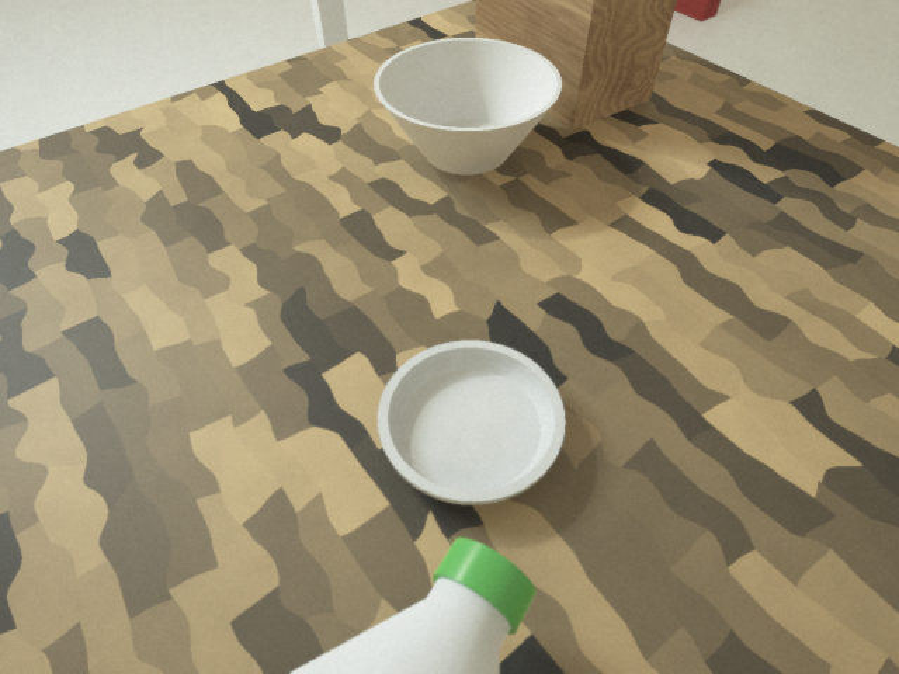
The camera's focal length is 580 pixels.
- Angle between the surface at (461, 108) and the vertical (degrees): 31 degrees
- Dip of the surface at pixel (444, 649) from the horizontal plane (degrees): 30 degrees
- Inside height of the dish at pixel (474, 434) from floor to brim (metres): 0.01 metres
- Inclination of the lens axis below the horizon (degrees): 51 degrees
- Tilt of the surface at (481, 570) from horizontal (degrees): 4 degrees
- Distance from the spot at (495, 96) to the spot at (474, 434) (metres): 0.26 metres
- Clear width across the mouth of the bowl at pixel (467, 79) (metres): 0.11 metres
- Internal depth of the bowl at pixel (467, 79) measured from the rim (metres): 0.04 metres
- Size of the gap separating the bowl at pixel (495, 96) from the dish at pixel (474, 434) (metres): 0.13 metres
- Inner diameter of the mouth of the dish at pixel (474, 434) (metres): 0.07 metres
